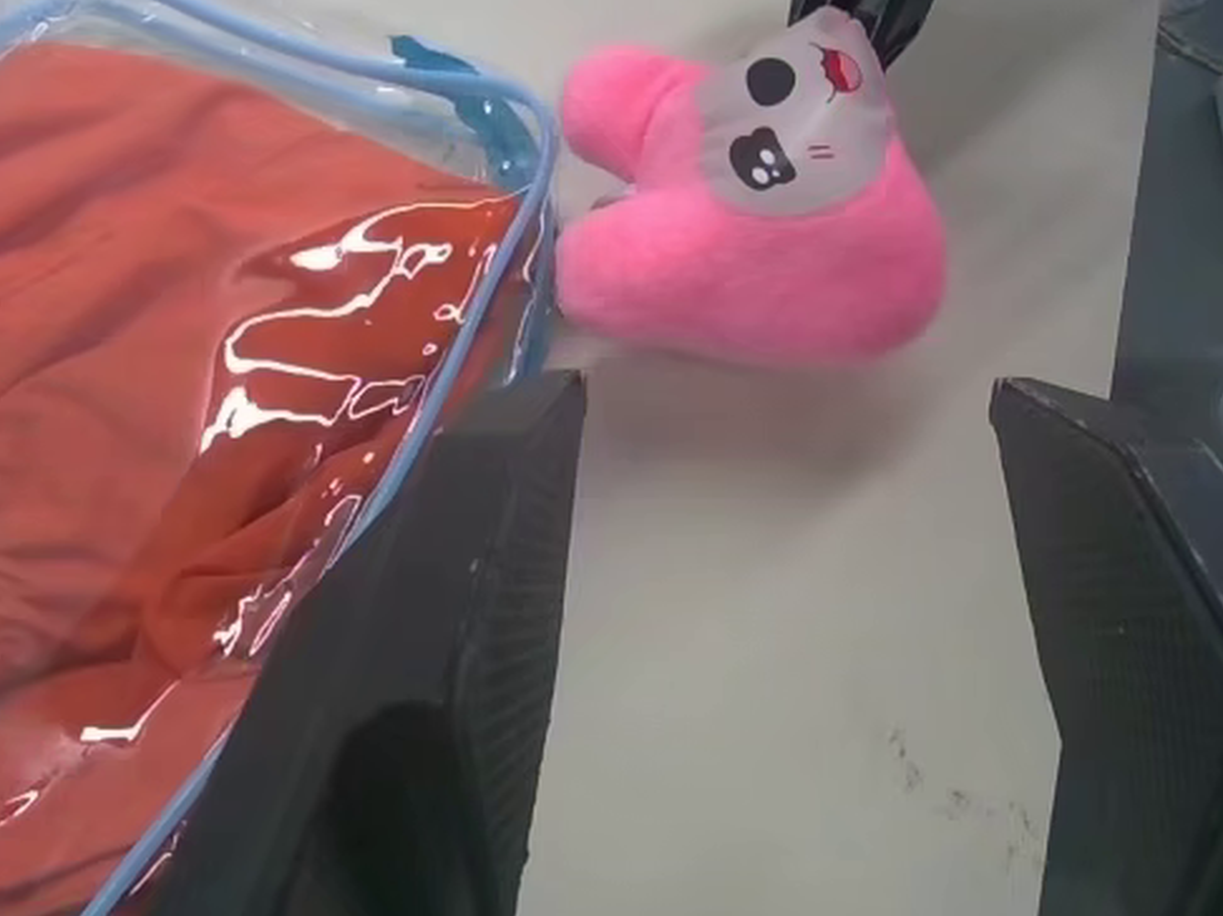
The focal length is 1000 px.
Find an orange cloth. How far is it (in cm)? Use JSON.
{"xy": [197, 298], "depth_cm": 23.8}
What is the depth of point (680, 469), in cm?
24.4
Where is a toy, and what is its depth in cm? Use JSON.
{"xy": [771, 235], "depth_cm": 22.2}
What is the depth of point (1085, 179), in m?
0.30
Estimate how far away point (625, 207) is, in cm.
22.9
